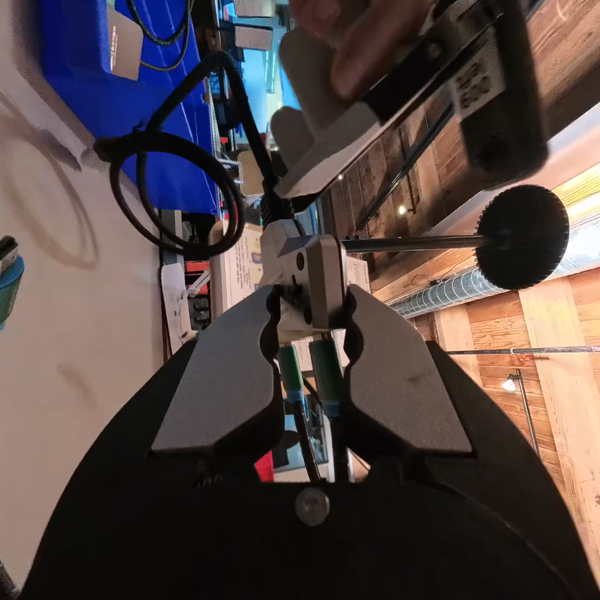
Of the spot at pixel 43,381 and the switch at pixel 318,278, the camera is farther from the spot at pixel 43,381.
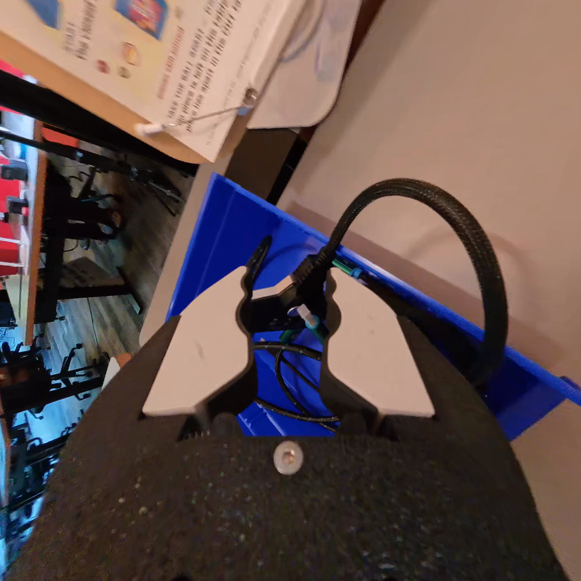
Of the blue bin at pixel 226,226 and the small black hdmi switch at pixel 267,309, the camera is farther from the blue bin.
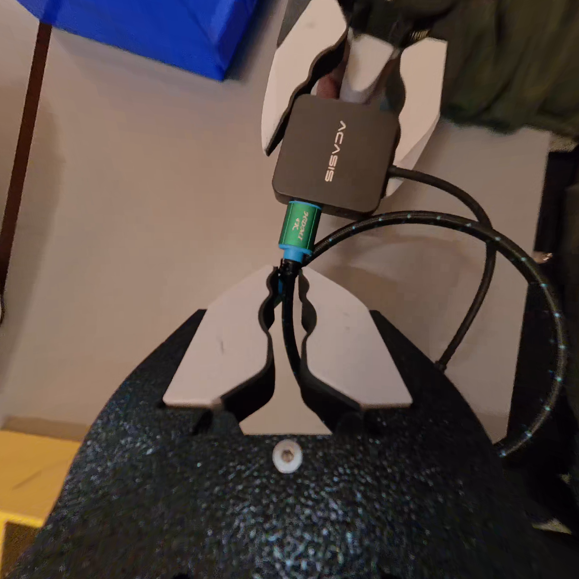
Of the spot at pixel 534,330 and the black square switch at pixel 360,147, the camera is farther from the spot at pixel 534,330.
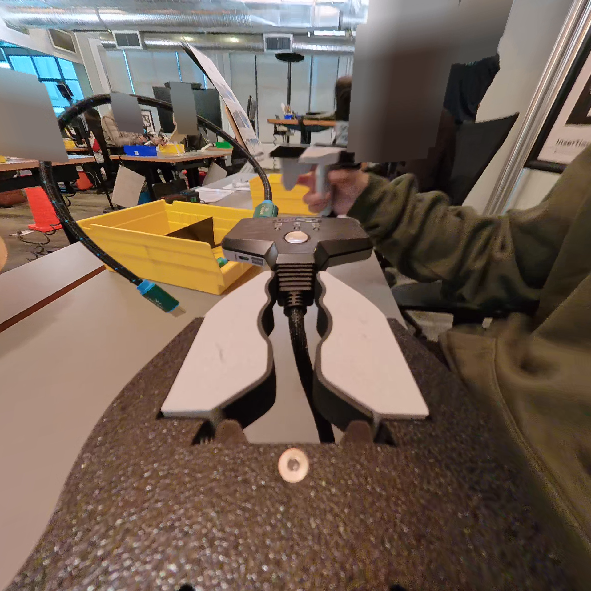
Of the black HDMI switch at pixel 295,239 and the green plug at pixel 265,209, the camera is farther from the green plug.
